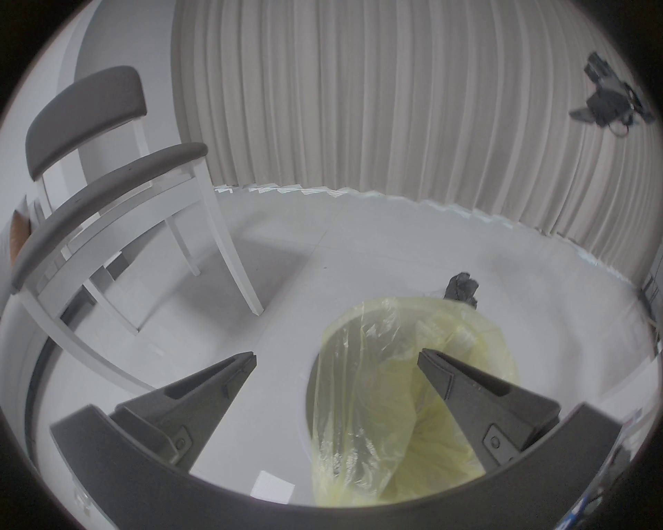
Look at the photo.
How far back from the lens is the point at [341, 302], in centimetres? Format: JSON

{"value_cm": 52.8}

How far away does the point at [249, 412] sit from the point where this was shot, in centimetres? Format: JSON

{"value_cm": 29.8}

Compare the point at [205, 173] with the point at [375, 200]: which one is closer to the camera? Format: JSON

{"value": "point at [205, 173]"}

